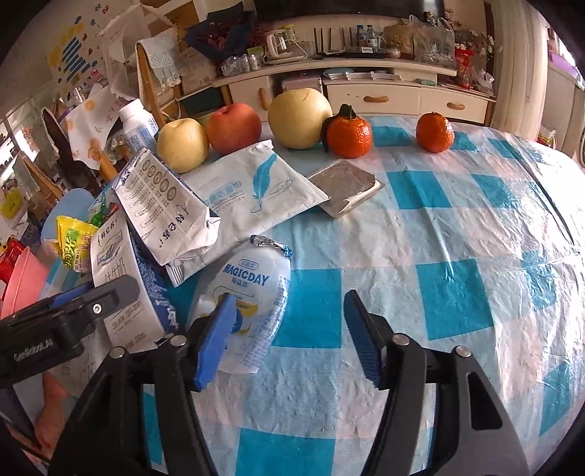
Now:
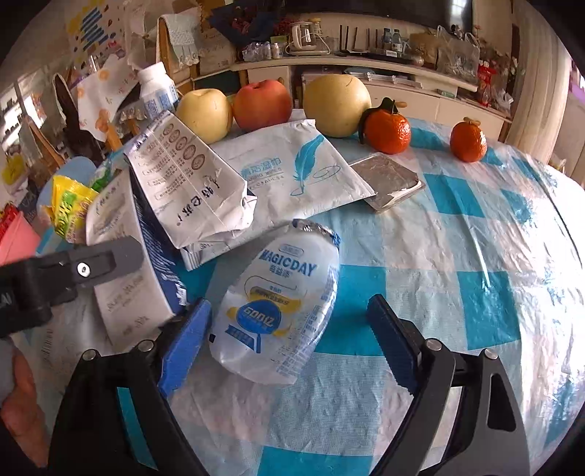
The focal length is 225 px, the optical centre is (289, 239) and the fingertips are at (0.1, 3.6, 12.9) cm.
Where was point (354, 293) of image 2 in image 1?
[311, 295]
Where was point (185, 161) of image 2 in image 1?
[162, 193]
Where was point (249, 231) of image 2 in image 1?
[218, 247]
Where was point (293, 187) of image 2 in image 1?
[252, 205]
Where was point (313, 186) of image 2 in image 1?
[269, 201]
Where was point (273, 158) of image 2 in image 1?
[234, 182]
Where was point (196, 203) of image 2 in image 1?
[172, 228]
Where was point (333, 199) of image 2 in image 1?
[287, 210]
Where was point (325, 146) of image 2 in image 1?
[278, 164]
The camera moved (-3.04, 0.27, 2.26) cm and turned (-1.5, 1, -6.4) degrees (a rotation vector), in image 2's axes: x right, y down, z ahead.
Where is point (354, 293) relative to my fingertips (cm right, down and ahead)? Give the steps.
Match in image 1: (311, 295)
Lens distortion: small
Corrected for the turn = (311, 295) rotated by (1.5, -1, 6.4) degrees = (301, 291)
Disparity in x = 301 - 354 = -53 px
Pixels from centre = 301 - 289 = 12 px
Depth = (focal length * move right - pixels from centre * move ahead) / disparity = (225 * (-3.04) - 12 * 2.26) / (-53) = (-684 - 27.12) / (-53) = -711.12 / (-53) = 13.4 cm
Right of the camera ≈ 4.1 cm
Down from the camera ≈ 3.4 cm
Offset = (right, down, depth) - fingertips = (4.1, 3.4, 13.4) - (0.1, 3.6, 12.9) = (4.0, -0.2, 0.5) cm
Between the fingers? maybe
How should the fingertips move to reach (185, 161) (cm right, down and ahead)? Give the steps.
Match in image 1: (162, 193)
Lens distortion: too large to triangulate
Estimated depth ≈ 12.8 cm
Right of the camera ≈ -6.7 cm
Down from the camera ≈ -5.0 cm
Offset = (right, down, depth) - fingertips = (-6.7, -5.0, 12.8) - (0.1, 3.6, 12.9) = (-6.8, -8.6, -0.1) cm
Between the fingers? no
